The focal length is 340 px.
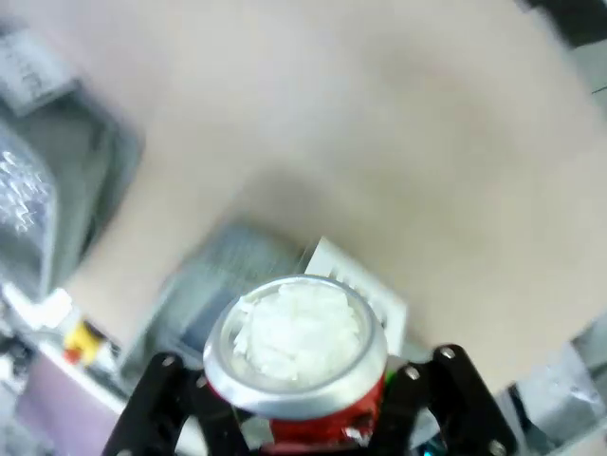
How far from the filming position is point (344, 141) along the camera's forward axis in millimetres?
255

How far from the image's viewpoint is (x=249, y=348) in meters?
0.094

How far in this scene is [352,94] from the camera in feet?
0.783

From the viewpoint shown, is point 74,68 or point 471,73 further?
point 74,68

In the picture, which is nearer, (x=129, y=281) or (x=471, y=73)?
(x=471, y=73)

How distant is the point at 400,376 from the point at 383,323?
20.8 cm

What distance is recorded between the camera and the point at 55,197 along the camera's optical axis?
0.630 feet

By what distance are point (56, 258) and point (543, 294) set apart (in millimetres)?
460

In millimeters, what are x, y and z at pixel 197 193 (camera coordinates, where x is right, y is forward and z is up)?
(-94, 290, 36)

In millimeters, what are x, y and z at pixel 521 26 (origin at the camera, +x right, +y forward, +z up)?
(171, 192, 164)

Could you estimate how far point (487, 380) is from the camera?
350 millimetres

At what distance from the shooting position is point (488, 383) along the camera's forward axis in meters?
0.352

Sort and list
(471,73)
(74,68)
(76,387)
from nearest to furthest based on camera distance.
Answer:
(471,73) → (74,68) → (76,387)

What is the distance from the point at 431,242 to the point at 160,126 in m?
0.255

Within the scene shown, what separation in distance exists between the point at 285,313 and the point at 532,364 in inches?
15.55

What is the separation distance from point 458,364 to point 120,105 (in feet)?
1.027

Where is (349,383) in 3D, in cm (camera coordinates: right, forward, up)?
(1.2, 8.4, -3.9)

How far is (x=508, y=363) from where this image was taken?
335 millimetres

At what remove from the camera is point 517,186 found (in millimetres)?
249

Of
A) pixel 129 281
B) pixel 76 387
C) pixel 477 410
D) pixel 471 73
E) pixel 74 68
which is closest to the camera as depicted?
pixel 477 410

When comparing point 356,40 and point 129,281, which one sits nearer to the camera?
point 356,40

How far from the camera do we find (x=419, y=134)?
24.5 cm

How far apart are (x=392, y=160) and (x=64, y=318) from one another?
2.213 ft
